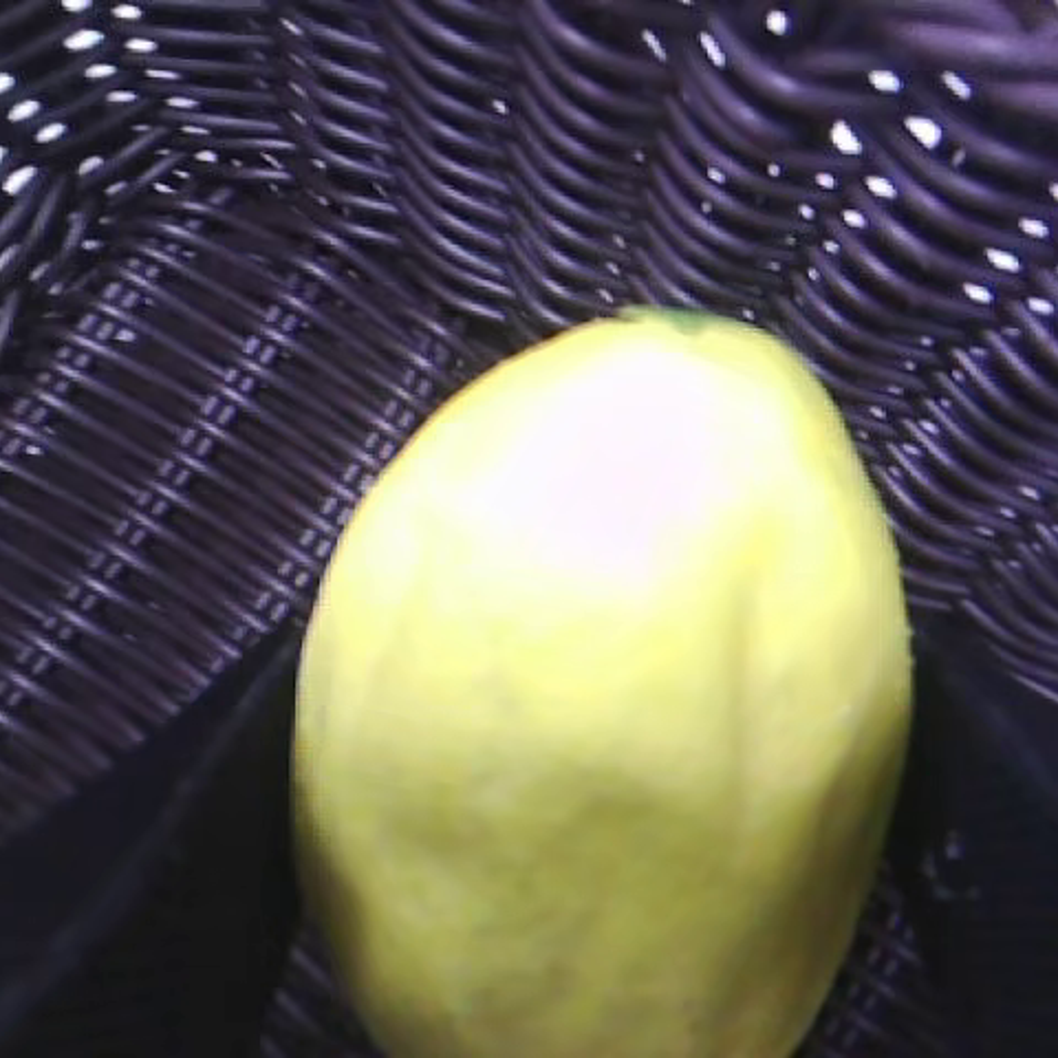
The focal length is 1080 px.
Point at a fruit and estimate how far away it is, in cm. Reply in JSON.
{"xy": [600, 732], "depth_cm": 8.5}
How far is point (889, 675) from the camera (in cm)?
10.2
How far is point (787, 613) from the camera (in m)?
0.092
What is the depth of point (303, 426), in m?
0.193
